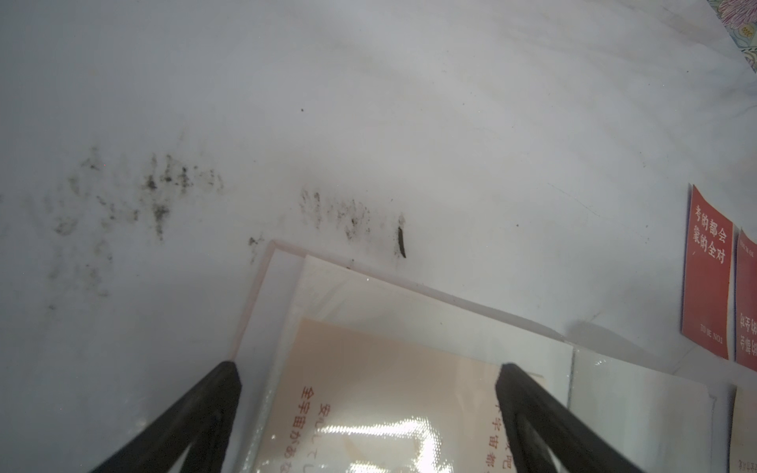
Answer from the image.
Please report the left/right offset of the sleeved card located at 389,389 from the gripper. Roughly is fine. right: 7 millimeters
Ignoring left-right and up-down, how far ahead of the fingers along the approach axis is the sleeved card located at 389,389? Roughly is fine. approximately 15 millimeters
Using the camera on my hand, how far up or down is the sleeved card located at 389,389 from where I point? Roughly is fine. down: 28 millimeters
